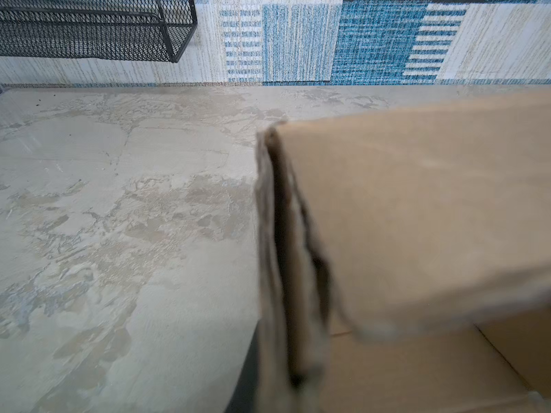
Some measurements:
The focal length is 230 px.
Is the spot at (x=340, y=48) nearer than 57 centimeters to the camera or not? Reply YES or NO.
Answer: YES
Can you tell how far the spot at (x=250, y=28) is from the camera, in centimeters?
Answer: 38.1 centimeters, roughly.
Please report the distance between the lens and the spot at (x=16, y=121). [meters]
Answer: Somewhere near 0.328 meters.
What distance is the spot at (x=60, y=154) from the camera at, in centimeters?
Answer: It's about 28.2 centimeters away.
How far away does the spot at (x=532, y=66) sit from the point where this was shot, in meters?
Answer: It's 0.445 meters away.
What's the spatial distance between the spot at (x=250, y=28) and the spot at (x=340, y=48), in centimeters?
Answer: Estimated: 16.2 centimeters.
